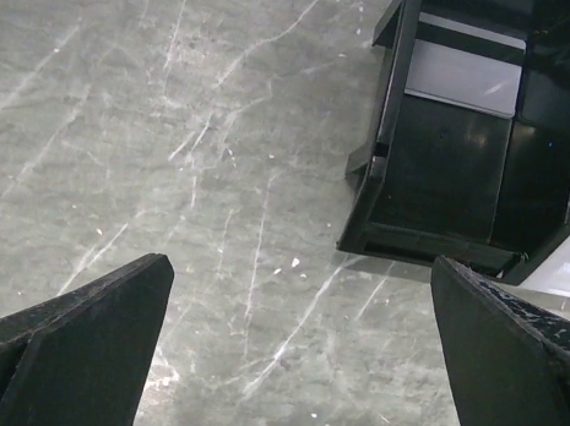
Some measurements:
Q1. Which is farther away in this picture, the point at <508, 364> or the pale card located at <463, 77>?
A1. the pale card located at <463, 77>

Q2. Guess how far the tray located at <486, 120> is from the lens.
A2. approximately 324 millimeters

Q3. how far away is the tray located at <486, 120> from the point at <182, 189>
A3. approximately 212 millimeters

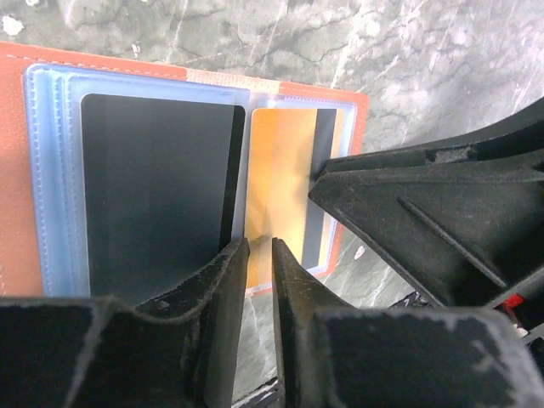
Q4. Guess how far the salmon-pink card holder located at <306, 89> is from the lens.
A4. approximately 148 millimeters

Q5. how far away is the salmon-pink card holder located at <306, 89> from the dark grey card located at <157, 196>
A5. approximately 80 millimeters

